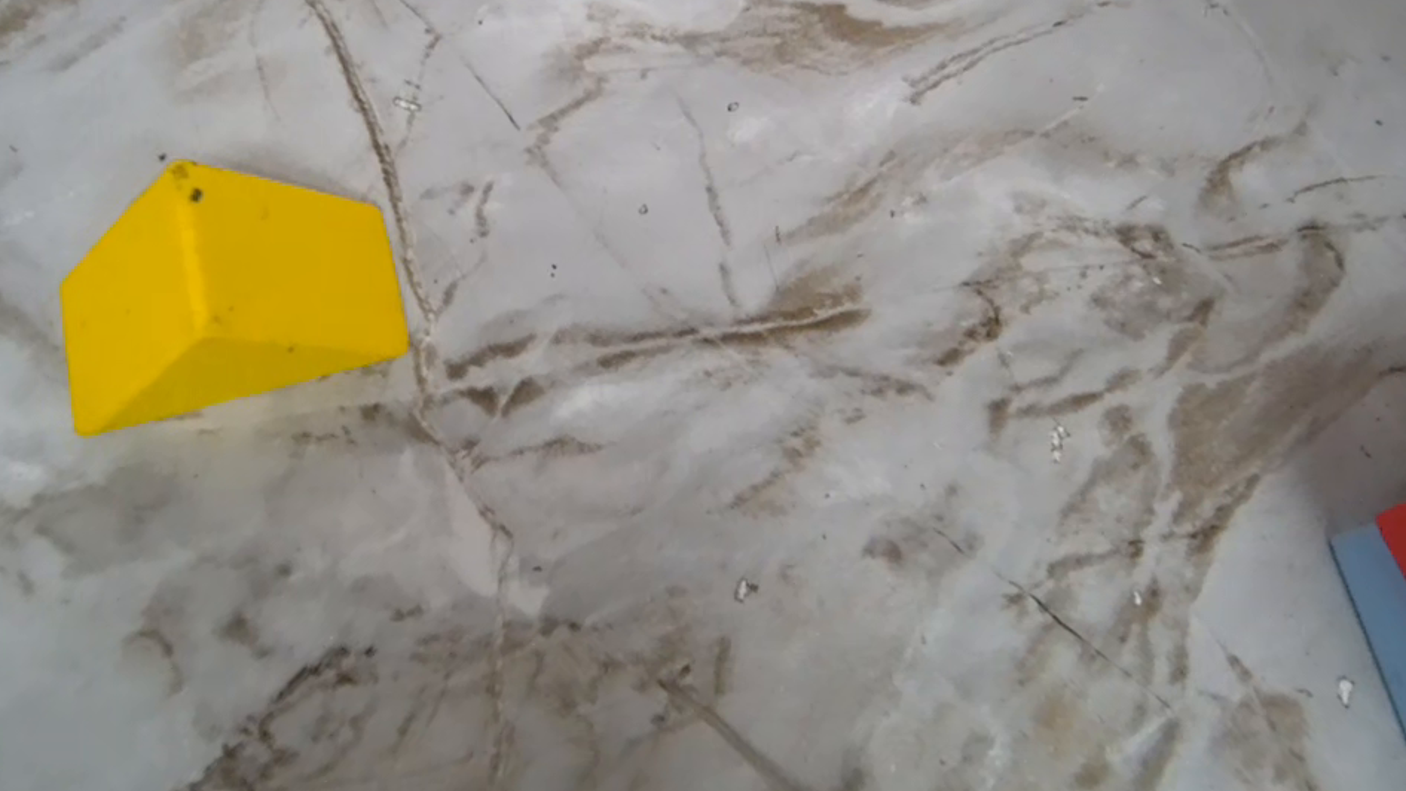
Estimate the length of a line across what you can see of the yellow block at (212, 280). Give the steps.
Real size ≈ 5.7 cm
Endpoints: (63, 315), (388, 240)
Size in pixels = √((388 - 63)² + (315 - 240)²) = 334 px
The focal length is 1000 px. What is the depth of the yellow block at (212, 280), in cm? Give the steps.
Depth = focal length × real size / size in pixels = 1000 × 5.7 / 334 = 17.1 cm
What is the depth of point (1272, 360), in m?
0.192
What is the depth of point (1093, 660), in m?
0.170
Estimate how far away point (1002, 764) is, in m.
0.164
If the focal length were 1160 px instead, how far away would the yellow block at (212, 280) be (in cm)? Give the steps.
Depth = focal length × real size / size in pixels = 1160 × 5.7 / 334 = 19.8 cm
